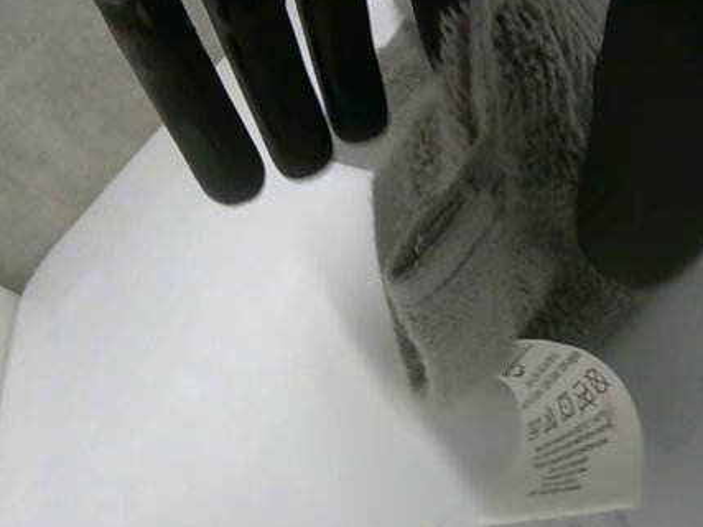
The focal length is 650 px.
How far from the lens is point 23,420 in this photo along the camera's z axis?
17.36 inches

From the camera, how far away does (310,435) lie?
231mm

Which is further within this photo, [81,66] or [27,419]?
[81,66]

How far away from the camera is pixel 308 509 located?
212 millimetres

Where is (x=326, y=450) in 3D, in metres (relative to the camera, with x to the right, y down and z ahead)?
(-0.008, 0.062, 0.221)

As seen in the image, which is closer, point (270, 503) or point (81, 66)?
point (270, 503)

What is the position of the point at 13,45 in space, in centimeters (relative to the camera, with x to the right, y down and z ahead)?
(-28.4, -18.6, 56.6)

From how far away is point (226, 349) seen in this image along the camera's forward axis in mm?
306

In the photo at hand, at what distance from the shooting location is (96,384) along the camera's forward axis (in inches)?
15.45

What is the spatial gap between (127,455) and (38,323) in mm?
270

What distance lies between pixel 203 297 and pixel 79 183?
342mm

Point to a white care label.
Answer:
(560, 427)

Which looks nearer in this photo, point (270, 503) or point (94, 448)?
point (270, 503)

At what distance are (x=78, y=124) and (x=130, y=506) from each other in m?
0.42

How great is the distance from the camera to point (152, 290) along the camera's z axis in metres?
0.41

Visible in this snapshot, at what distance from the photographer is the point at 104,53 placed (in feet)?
1.94

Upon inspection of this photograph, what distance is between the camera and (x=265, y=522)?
223 millimetres

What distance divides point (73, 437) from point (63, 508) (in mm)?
47
